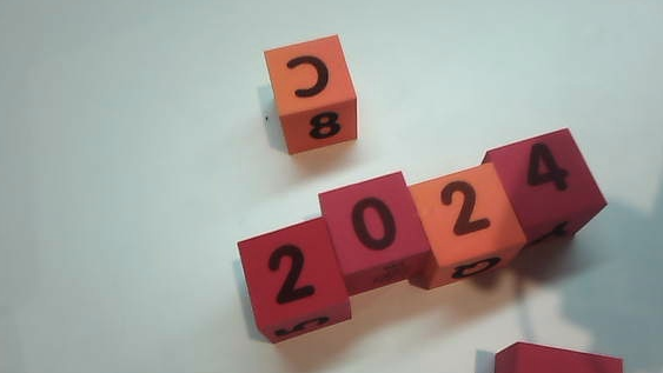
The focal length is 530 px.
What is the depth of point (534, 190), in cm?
30.0
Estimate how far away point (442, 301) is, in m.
0.328
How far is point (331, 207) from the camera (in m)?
0.302
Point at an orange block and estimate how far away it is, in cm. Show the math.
Pixel: (315, 92)
Edges: (302, 43), (326, 145)
Size in the image = √((326 − 302)² + (145 − 43)²) = 105 px
True size ≈ 6.9 cm
Distance = focal length × true size ÷ size in the image = 530 × 6.9 ÷ 105 = 34.8 cm
